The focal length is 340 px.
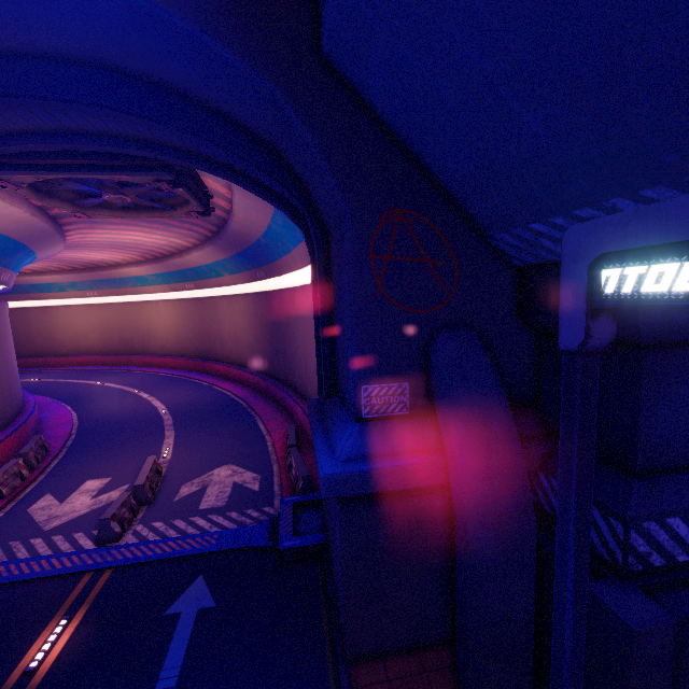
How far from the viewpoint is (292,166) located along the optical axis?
7.66m

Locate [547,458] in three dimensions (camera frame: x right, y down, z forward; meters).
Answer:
(3.67, 2.05, 6.22)

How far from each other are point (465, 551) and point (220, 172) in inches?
420

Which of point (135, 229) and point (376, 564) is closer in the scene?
point (376, 564)

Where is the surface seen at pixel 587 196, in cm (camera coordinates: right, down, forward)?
(287, -175, 407)

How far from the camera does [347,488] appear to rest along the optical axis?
5.73 metres

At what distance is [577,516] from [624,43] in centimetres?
386

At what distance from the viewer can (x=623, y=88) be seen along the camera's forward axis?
2.96m

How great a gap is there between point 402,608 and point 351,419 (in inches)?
145

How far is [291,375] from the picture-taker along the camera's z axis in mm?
21891

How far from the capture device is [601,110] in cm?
322

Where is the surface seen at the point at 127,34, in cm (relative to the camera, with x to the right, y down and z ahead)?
(-380, -542, 604)

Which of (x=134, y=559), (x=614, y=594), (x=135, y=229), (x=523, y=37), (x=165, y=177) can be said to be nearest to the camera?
(x=523, y=37)

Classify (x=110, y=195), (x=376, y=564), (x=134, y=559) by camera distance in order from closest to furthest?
(x=376, y=564) < (x=134, y=559) < (x=110, y=195)

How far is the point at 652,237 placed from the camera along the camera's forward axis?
2.13 m

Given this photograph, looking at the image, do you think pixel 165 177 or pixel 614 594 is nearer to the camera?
pixel 614 594

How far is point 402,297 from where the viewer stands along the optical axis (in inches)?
245

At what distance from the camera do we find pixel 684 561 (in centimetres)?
494

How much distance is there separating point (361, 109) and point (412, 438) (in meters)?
5.73

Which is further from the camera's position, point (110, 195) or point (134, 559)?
point (110, 195)

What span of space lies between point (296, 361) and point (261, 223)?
807cm

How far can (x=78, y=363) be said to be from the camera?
42938mm

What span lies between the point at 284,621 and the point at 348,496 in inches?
166
